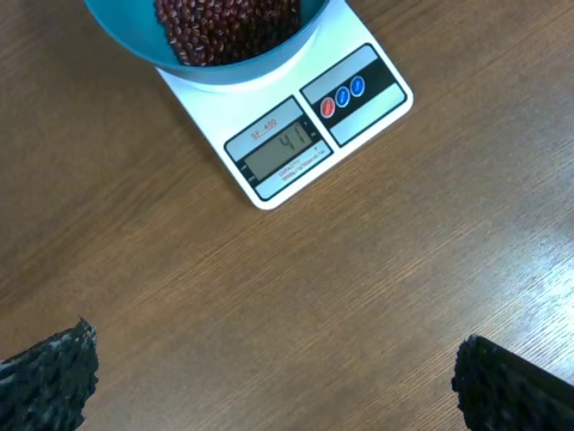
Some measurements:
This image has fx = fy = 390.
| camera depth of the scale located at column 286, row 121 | 30 centimeters |
